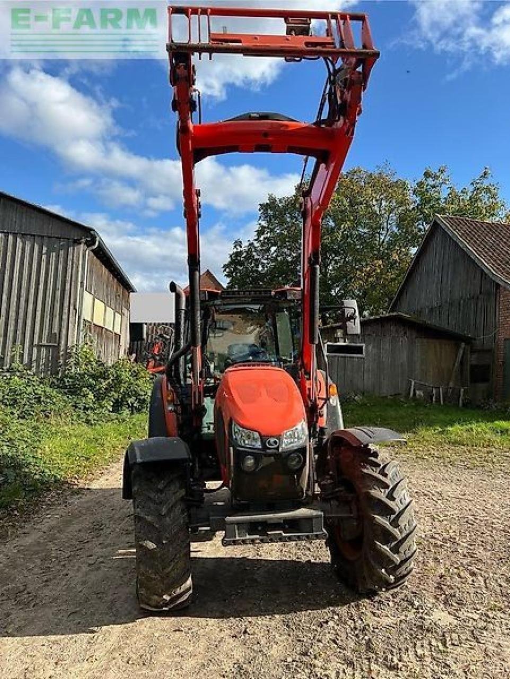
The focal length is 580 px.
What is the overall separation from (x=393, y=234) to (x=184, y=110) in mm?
28575

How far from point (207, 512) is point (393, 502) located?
1.29 meters

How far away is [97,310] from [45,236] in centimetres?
330

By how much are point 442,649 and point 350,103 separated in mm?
3461

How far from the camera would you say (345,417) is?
1420 cm

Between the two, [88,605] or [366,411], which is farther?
[366,411]

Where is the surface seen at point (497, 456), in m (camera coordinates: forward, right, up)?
(9.94, 4.18, -2.03)

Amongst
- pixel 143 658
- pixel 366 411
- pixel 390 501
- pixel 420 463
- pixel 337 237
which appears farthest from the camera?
pixel 337 237

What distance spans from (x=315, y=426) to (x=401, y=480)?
899 mm

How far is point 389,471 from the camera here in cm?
413

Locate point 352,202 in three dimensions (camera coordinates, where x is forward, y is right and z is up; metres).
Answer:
(30.78, 5.20, 7.30)

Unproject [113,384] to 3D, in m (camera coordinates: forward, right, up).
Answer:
(14.11, -3.48, -1.11)

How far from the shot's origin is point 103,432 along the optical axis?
11.4 metres

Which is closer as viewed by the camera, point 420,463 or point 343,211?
point 420,463

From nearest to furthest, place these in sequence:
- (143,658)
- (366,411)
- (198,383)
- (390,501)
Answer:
(143,658) → (390,501) → (198,383) → (366,411)

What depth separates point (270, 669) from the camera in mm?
3232

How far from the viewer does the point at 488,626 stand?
3713 millimetres

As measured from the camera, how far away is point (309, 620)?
12.4 feet

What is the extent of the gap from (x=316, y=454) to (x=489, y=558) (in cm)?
172

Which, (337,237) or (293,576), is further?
(337,237)

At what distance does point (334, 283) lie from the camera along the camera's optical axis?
3012cm

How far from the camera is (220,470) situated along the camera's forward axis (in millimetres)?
4750

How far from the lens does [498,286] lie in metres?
17.3
